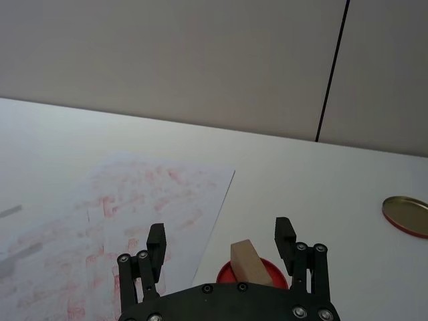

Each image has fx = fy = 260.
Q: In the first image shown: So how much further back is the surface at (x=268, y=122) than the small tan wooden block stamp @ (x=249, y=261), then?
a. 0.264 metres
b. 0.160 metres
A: a
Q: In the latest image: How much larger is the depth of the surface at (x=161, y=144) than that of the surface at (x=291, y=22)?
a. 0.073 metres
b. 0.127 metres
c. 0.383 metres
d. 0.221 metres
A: a
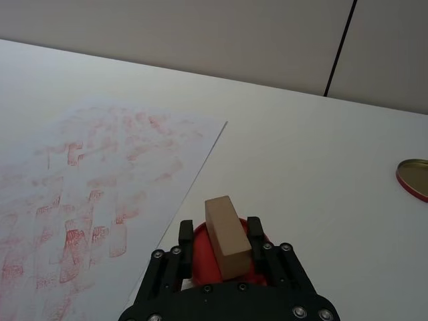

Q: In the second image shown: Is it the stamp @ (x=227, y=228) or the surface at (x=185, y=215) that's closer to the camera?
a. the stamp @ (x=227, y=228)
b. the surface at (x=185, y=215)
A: a
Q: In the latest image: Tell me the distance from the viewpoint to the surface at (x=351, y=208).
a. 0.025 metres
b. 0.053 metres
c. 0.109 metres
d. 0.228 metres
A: d
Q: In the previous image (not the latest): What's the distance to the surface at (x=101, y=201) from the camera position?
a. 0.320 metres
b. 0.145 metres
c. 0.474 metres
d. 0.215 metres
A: a
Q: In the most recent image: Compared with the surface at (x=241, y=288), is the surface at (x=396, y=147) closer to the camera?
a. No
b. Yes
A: a
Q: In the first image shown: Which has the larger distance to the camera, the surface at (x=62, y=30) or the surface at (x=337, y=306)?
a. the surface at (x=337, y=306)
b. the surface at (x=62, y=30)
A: b
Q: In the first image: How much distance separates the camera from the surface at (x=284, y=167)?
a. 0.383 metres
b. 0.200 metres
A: a
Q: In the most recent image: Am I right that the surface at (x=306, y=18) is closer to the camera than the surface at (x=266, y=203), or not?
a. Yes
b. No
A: b
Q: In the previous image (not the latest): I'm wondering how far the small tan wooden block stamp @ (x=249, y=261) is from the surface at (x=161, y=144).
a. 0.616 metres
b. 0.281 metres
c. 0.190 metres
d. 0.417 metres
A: b
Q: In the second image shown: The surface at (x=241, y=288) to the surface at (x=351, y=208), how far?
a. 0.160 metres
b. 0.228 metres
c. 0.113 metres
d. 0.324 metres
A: a
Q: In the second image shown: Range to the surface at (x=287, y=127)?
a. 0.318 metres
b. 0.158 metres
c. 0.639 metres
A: a
